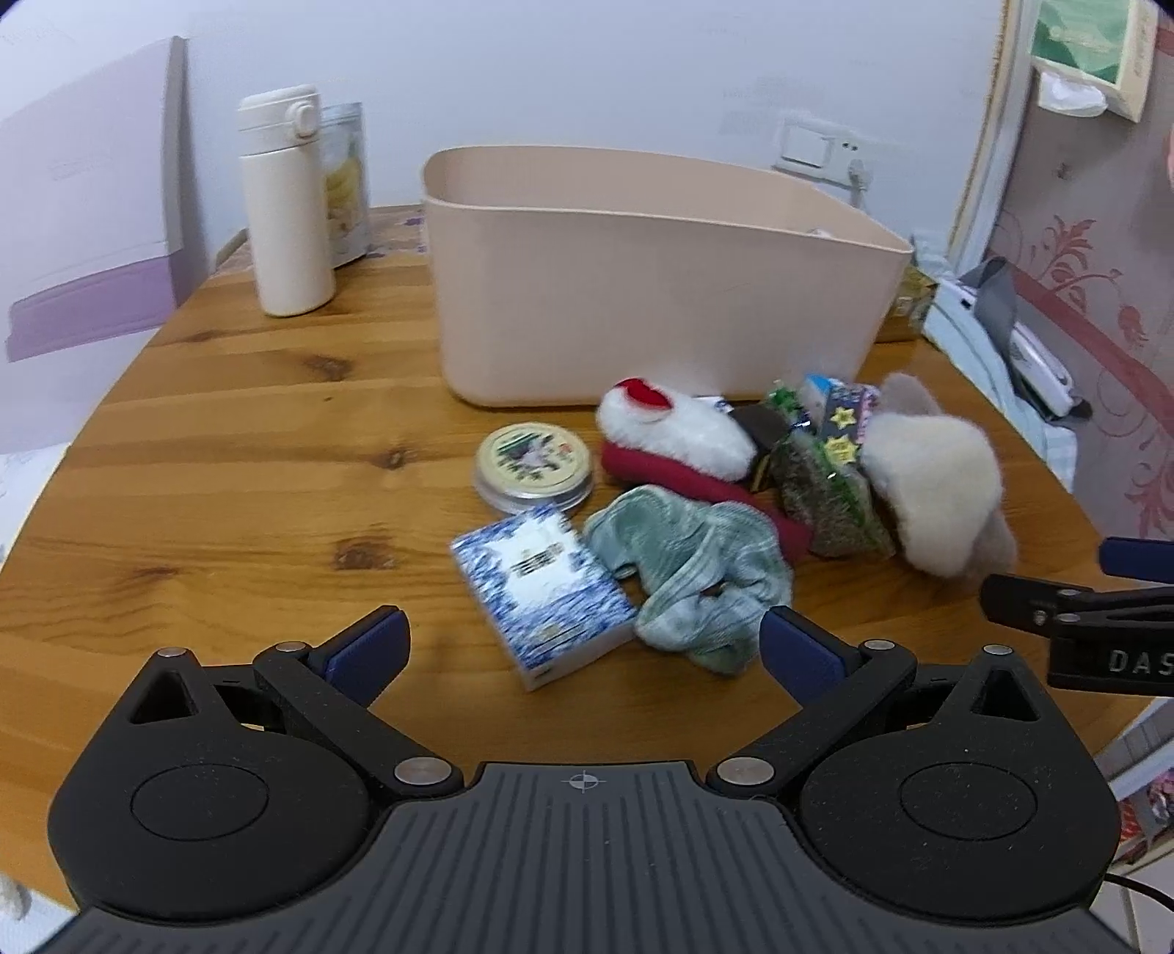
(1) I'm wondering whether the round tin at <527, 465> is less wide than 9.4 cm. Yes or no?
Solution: Yes.
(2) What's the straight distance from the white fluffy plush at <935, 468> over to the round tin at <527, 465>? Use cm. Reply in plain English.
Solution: Estimated: 19.8 cm.
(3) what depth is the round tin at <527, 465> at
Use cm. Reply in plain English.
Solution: I'd estimate 24.0 cm.
